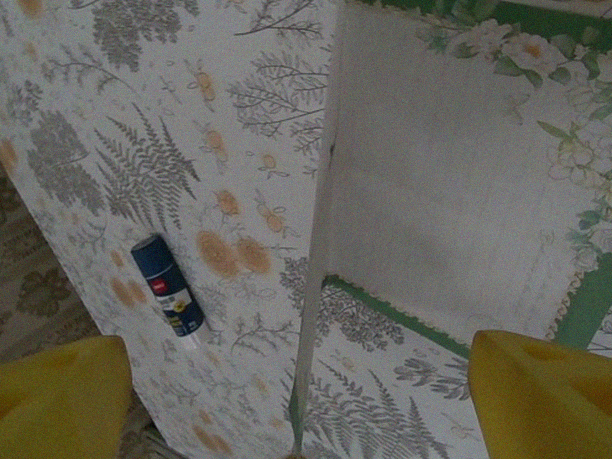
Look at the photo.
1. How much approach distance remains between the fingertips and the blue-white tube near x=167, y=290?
approx. 23.9 cm
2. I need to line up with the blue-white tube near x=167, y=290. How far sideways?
10.0 cm to the left
